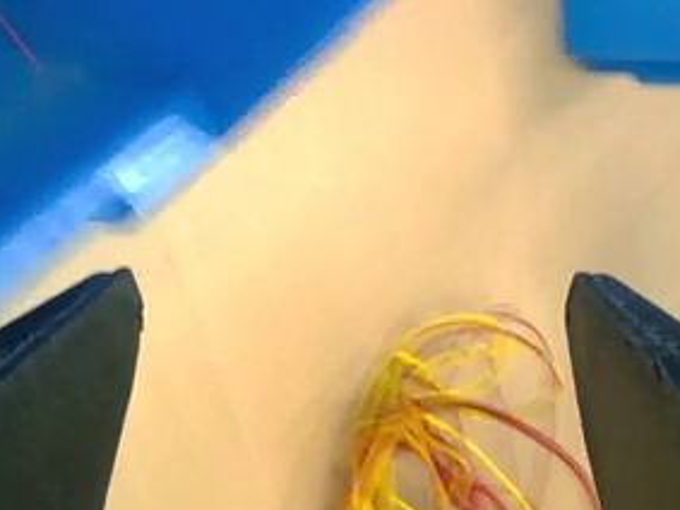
**what depth is the spot at (198,342) at
Tell me briefly.**
Approximately 284 mm.

**what depth is the spot at (661,217) at
Tell me briefly.**
Roughly 601 mm from the viewpoint.

**Distance of the spot at (154,181) from the lens? Answer in a sentence.**
It's about 186 mm away.

**i need the depth for the spot at (383,176)
Tell me briefly.**
Estimated at 347 mm.

